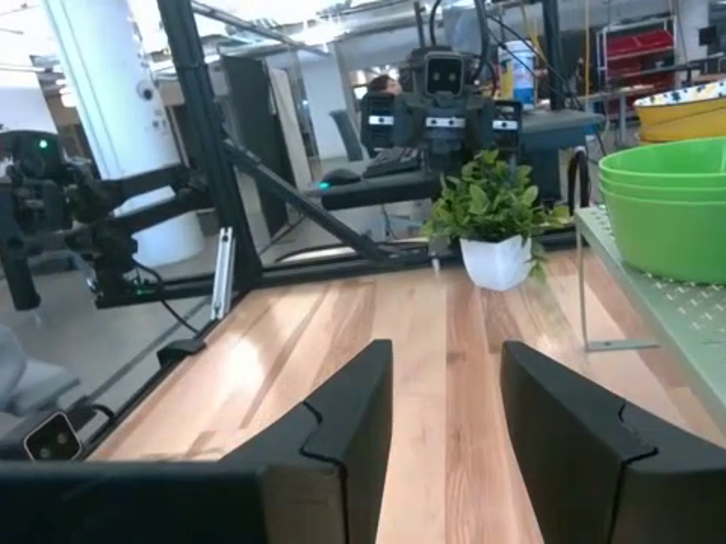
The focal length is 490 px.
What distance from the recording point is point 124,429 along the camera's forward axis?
486 mm

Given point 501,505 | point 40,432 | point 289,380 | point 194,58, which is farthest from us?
point 194,58

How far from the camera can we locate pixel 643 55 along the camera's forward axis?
14.092 ft

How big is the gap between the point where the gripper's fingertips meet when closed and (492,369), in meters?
0.368

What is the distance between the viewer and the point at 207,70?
28.55 inches

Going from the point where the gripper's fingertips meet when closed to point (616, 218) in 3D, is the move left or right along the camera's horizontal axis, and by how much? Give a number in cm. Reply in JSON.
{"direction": "right", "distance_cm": 12.4}

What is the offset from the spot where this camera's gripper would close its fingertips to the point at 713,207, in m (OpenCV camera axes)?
(0.140, -0.049, 0.103)

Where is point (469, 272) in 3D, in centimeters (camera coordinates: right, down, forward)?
(14.2, 0.1, 64.7)

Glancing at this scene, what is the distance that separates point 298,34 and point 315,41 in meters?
0.141

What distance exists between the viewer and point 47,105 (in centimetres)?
429.1

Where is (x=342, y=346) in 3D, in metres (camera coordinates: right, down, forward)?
(-0.022, 0.085, 0.562)

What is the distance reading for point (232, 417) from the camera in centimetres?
46.6

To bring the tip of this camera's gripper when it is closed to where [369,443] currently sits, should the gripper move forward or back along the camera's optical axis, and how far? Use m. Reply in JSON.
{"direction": "back", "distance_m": 0.034}

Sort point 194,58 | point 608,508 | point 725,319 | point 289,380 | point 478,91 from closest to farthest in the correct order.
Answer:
point 608,508 < point 725,319 < point 289,380 < point 478,91 < point 194,58

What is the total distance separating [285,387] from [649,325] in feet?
1.185

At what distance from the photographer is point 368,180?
4.311 feet

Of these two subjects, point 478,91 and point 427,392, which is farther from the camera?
point 478,91

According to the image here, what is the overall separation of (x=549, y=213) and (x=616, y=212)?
0.398m

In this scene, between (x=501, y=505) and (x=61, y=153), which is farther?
(x=61, y=153)

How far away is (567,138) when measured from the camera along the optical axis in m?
1.199

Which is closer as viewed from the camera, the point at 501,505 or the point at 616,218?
the point at 616,218

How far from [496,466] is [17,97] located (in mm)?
5041

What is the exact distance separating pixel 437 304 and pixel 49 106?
4753 mm

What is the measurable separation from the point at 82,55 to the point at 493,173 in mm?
3563

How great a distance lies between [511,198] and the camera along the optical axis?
0.585 m

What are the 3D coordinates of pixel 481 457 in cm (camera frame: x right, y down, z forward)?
(8.6, 13.4, 34.8)

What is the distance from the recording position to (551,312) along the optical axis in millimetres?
539
